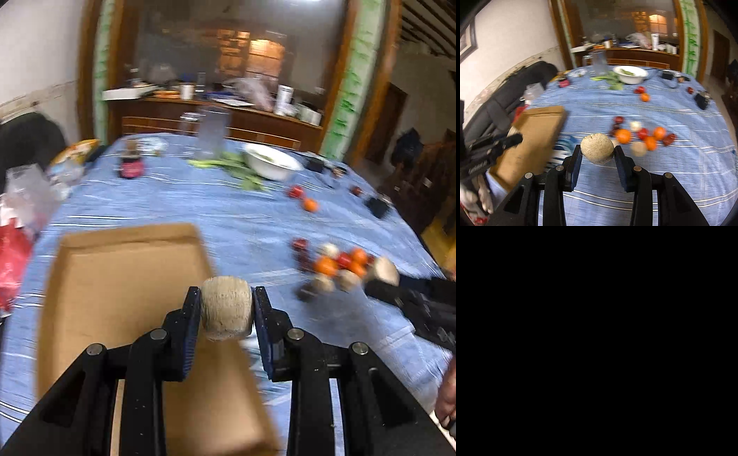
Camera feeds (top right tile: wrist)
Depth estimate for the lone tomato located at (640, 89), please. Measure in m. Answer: about 0.370 metres
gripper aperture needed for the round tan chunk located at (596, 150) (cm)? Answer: about 3.3 centimetres
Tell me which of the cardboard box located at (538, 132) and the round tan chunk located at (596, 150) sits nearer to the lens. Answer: the round tan chunk
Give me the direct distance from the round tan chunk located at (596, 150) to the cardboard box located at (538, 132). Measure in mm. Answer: about 292 millimetres
